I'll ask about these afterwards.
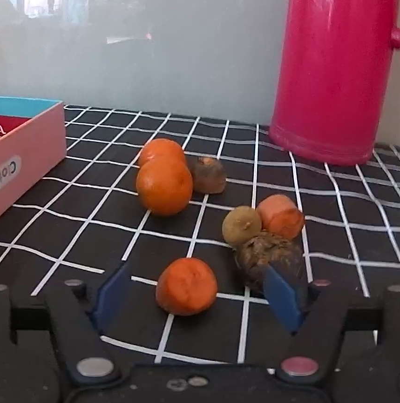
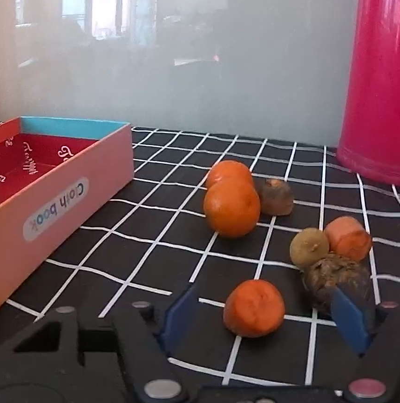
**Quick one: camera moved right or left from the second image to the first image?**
Right.

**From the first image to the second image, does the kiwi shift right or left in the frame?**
Right.

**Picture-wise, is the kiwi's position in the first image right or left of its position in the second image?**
Left.

